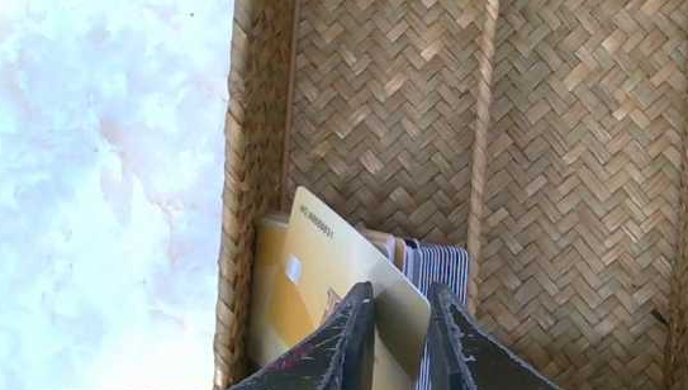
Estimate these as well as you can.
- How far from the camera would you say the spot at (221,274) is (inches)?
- 7.5 inches
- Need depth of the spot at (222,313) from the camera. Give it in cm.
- 18.9 centimeters
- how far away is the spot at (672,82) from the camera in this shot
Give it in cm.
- 21.1 centimeters
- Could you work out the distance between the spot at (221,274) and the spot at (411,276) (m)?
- 0.065 meters
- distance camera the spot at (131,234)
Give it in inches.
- 10.3 inches
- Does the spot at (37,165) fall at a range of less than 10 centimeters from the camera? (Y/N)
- N
